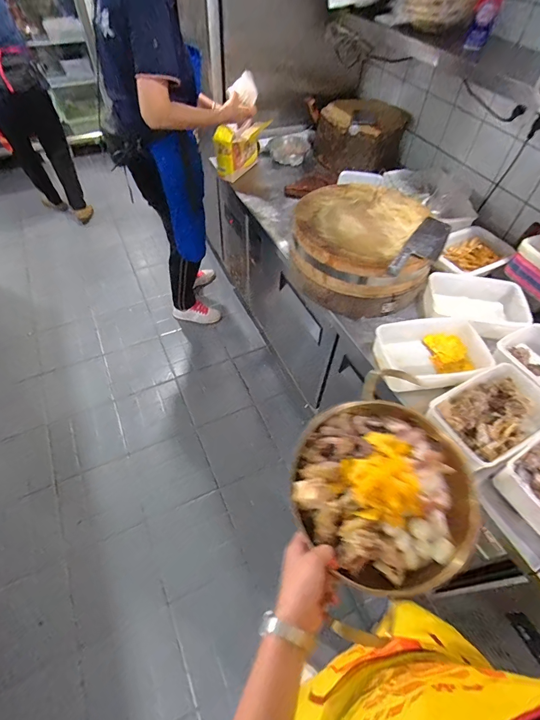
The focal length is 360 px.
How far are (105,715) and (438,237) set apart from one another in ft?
5.536

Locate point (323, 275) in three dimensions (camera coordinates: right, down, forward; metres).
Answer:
(0.148, -0.235, 0.998)

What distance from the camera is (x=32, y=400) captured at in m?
1.716

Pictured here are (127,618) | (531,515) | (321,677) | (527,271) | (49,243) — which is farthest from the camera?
(49,243)

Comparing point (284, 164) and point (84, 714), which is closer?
point (84, 714)

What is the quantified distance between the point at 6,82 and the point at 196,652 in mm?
2713

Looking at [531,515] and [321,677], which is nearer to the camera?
[321,677]

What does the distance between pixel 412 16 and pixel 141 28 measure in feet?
2.535

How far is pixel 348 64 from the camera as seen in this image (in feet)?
4.919

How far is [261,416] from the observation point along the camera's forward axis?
1644 millimetres

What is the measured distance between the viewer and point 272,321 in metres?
1.693

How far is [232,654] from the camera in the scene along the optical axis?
116.7cm

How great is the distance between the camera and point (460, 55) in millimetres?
1074

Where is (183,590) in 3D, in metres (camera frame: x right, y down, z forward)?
(-0.309, 0.823, 1.287)

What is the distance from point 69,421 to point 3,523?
1.460ft

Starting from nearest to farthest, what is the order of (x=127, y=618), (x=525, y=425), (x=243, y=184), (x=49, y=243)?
1. (x=525, y=425)
2. (x=127, y=618)
3. (x=243, y=184)
4. (x=49, y=243)

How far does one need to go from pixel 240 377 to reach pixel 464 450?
3.871ft

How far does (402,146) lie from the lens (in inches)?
60.84

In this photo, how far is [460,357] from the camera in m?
0.949

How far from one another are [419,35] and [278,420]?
142.6 centimetres

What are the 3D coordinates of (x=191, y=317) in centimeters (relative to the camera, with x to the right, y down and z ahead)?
(-41.6, -22.4, 191.5)

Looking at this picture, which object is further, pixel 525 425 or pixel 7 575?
pixel 7 575

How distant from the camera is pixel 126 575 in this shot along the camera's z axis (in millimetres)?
1298
